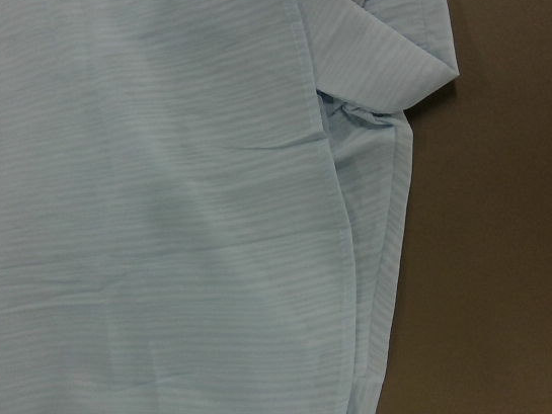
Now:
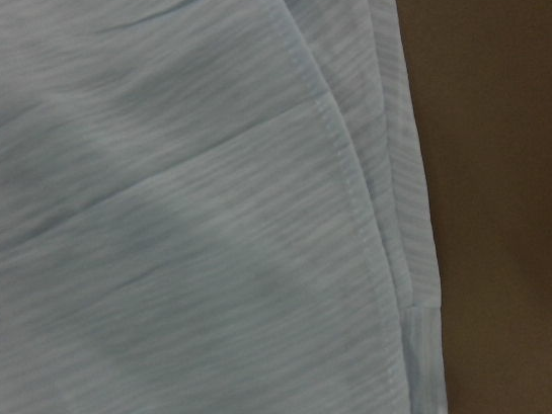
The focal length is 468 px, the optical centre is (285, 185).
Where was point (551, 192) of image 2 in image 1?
[475, 339]
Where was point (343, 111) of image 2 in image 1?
[355, 243]
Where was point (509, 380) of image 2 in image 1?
out of view
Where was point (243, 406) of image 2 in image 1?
[246, 397]
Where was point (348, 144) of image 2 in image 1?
[352, 264]
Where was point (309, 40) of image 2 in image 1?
[347, 192]
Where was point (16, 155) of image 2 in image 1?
[161, 206]
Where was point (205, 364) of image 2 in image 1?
[231, 365]
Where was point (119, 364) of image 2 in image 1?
[184, 346]
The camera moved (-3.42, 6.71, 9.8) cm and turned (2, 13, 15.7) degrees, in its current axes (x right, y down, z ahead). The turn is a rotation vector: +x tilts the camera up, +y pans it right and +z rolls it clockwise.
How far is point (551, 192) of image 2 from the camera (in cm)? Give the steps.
Same point in image 1: (475, 339)
Lens distortion: small
With the camera's turn undone = (475, 339) rotated by (-2, -13, -15.7) degrees = (396, 306)
Disparity in x = 396 - 551 = -155 px
Pixels from centre = 396 - 285 = 111 px
Depth = (focal length * move right - pixels from centre * move ahead) / disparity = (468 * (-3.42) - 111 * 9.8) / (-155) = (-1600.56 - 1087.8) / (-155) = -2688.36 / (-155) = 17.3 cm
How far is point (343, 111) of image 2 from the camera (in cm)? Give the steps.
Same point in image 1: (355, 243)
Lens distortion: small
With the camera's turn undone = (355, 243) rotated by (-2, -13, -15.7) degrees = (265, 252)
Disparity in y = 252 - 111 = 141 px
Pixels from centre = 252 - 185 = 67 px
Depth = (focal length * move down - pixels from centre * move ahead) / disparity = (468 * 6.71 - 67 * 9.8) / 141 = (3140.28 - 656.6) / 141 = 2483.68 / 141 = 17.6 cm
